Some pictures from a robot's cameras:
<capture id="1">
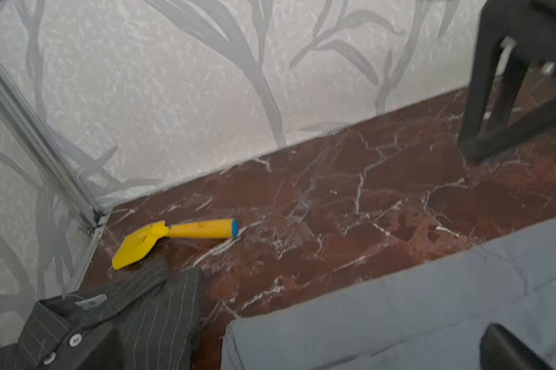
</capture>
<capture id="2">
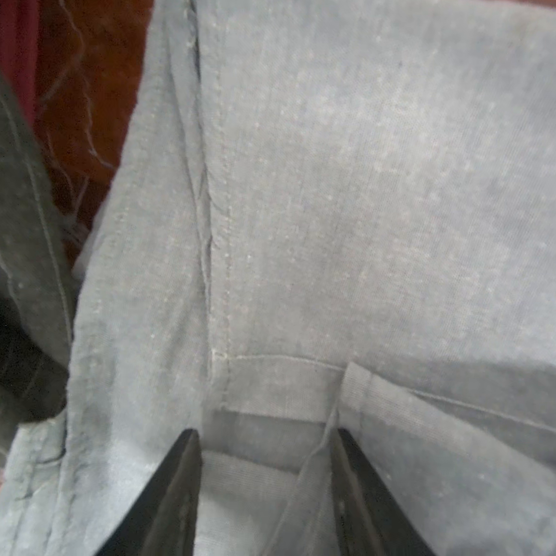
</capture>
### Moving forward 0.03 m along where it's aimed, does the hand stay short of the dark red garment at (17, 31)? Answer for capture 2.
Yes.

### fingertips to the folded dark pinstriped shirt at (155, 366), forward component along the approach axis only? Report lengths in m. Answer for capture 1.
0.143

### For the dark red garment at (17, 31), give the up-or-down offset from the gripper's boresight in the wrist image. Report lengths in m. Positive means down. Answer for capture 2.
-0.102

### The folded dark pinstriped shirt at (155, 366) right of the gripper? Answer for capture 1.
No.

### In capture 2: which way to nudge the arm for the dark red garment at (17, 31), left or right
left

